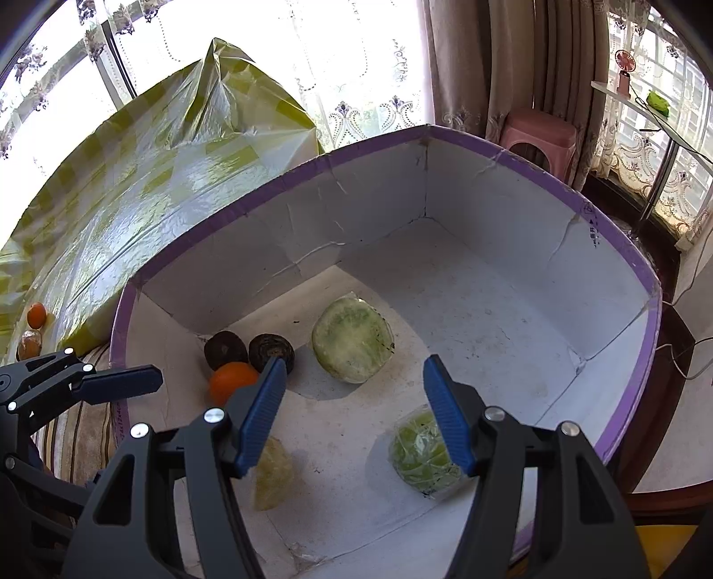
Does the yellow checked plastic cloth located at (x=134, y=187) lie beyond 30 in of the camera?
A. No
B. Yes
A.
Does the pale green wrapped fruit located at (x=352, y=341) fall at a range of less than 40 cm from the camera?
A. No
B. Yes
B.
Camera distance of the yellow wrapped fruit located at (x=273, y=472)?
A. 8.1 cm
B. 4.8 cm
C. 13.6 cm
C.
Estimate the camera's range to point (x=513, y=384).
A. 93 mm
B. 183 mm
B.
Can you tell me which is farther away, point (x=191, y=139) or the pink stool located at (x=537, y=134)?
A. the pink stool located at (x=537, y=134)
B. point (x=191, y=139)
A.
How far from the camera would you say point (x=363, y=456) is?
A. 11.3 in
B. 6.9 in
B.
